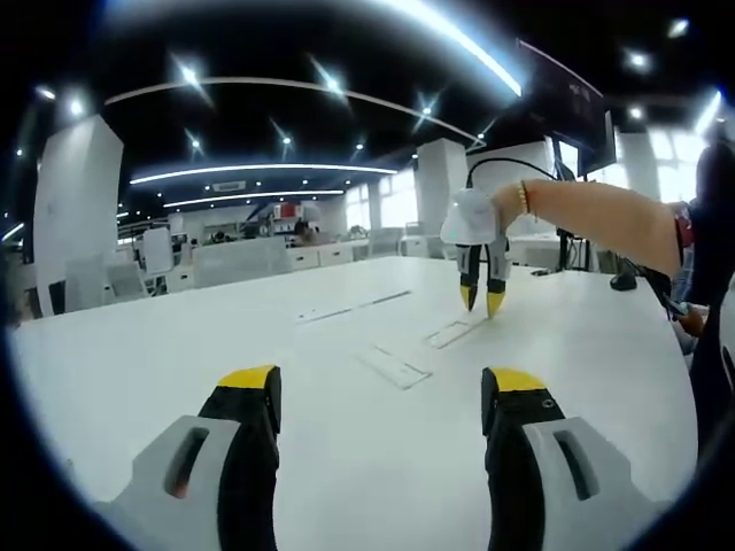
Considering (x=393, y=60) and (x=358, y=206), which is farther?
(x=358, y=206)

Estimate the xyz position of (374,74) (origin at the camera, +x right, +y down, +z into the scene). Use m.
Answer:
(-0.037, -2.415, 2.302)

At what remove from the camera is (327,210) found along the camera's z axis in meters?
5.518

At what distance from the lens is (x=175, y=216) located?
4.332 meters

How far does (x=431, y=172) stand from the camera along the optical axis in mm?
4289

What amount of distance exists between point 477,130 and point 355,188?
312.9 centimetres

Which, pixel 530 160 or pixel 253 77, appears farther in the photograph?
pixel 530 160

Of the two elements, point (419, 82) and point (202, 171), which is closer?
point (419, 82)

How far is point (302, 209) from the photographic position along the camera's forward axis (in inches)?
213.93

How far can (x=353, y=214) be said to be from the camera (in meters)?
5.655

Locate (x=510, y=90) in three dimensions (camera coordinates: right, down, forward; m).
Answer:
(1.899, -2.553, 2.372)

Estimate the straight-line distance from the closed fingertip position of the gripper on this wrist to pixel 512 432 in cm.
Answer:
8.2

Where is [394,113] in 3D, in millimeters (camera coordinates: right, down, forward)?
(272, -2553, 3399)

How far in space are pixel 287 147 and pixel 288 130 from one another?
66.1 cm

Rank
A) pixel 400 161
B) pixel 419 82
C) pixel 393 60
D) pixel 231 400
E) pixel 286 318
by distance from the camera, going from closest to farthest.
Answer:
pixel 231 400 → pixel 286 318 → pixel 393 60 → pixel 419 82 → pixel 400 161

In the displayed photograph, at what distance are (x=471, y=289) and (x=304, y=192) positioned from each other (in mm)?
5699

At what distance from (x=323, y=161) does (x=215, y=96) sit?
311.1 cm

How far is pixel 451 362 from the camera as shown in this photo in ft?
0.855

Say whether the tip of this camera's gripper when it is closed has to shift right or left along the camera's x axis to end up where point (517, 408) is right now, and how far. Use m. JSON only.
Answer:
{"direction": "right", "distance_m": 0.055}

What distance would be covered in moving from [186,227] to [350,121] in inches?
180.40

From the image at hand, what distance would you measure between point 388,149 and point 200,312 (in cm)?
516.2

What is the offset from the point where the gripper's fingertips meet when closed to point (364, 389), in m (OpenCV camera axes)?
(-0.011, 0.072, 0.099)

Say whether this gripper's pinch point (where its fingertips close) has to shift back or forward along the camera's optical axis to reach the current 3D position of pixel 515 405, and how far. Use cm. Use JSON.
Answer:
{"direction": "back", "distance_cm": 5.4}

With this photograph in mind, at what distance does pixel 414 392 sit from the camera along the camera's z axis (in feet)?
0.699

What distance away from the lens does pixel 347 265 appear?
1.161 m

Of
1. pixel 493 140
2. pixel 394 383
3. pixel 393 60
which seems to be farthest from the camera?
pixel 493 140

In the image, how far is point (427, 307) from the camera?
1.551 feet
